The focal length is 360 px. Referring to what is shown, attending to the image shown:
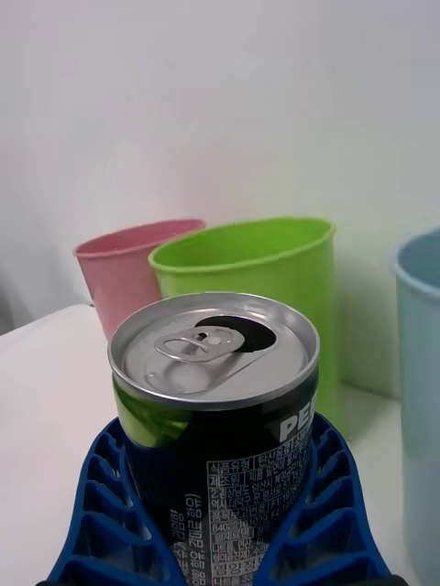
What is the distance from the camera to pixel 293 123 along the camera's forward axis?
0.367 meters

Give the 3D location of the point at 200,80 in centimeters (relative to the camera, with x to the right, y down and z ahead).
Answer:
(-1.9, -25.6, 42.3)

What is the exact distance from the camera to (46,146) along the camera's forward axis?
0.750 meters

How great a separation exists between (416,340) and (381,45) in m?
0.255

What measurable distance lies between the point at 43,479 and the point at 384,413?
390 millimetres

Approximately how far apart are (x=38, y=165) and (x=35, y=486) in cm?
68.7

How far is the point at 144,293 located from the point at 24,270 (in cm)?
98.8

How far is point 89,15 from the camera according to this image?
1.657 ft

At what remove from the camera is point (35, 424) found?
0.501 m

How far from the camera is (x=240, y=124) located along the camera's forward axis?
410 millimetres

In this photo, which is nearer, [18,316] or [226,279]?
[226,279]

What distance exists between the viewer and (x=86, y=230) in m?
0.776

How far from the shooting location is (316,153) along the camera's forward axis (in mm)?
363

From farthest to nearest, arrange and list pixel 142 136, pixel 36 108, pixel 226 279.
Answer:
1. pixel 36 108
2. pixel 142 136
3. pixel 226 279

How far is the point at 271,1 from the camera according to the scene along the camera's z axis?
334mm

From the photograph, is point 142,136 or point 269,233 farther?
point 142,136

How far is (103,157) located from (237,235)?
36.4 centimetres

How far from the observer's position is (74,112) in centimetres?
62.7

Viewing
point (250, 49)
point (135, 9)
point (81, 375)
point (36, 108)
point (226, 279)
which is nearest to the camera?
point (226, 279)

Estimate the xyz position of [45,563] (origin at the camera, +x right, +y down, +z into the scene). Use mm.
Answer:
(-147, 232, 307)

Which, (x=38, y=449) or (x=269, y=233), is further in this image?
(x=38, y=449)

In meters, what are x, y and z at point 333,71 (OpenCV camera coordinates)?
(0.106, -0.203, 0.322)

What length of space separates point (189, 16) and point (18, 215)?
0.827 meters
